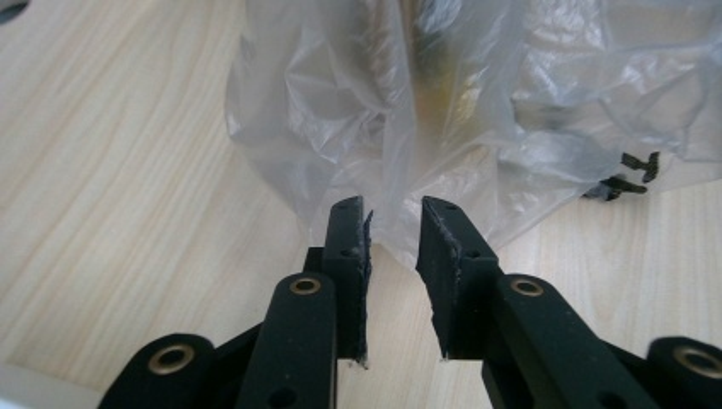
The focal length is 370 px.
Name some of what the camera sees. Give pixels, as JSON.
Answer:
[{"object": "bag", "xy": [475, 109]}]

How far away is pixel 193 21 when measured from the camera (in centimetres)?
26.7

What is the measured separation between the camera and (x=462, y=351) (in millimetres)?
81

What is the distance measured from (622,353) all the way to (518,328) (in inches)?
0.76

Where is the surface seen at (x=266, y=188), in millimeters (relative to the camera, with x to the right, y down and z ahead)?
(-55, -9, 215)

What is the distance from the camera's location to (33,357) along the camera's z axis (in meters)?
0.181

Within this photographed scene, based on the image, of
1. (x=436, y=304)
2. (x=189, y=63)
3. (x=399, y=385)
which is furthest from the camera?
(x=189, y=63)

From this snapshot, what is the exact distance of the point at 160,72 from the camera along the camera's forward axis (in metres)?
0.249

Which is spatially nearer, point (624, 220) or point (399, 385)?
point (399, 385)

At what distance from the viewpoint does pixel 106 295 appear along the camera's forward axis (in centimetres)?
19.2

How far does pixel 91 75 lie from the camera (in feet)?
0.817

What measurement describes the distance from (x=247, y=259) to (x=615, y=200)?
0.689ft

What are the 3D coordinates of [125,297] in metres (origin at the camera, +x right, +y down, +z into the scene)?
(-0.123, 0.048, 0.192)

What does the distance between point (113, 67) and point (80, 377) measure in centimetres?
19.6

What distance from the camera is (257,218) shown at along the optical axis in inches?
8.18

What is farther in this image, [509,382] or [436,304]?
[436,304]

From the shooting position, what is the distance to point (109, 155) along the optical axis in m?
0.224

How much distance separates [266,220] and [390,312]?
0.277 feet
